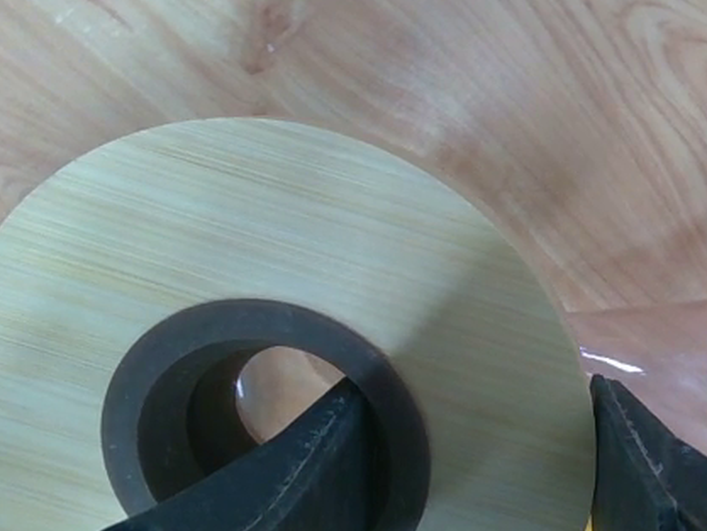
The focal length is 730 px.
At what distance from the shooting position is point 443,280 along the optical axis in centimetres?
11.9

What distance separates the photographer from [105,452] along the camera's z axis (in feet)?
0.466

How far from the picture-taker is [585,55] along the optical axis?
0.790 ft

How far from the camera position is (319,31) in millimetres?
267

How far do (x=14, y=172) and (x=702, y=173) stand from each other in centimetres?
26.3

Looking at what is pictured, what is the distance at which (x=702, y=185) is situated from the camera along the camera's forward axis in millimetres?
237

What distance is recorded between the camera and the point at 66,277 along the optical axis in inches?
5.31

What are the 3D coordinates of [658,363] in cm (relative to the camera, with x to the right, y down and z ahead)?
(11.2, 3.6, 25.2)

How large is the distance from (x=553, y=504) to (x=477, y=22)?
0.178 m

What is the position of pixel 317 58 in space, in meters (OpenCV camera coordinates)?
(-0.011, -0.073, 0.269)

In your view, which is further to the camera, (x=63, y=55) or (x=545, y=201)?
(x=63, y=55)

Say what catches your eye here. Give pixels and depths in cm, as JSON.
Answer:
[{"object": "disc", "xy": [258, 257], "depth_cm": 12.6}]

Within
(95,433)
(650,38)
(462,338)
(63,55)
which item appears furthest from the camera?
(63,55)

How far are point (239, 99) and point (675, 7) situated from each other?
0.514 ft

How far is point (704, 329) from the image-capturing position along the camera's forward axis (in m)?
0.245

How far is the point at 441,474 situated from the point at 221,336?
0.046 meters

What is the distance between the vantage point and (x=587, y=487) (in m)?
0.122

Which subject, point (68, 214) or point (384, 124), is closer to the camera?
point (68, 214)
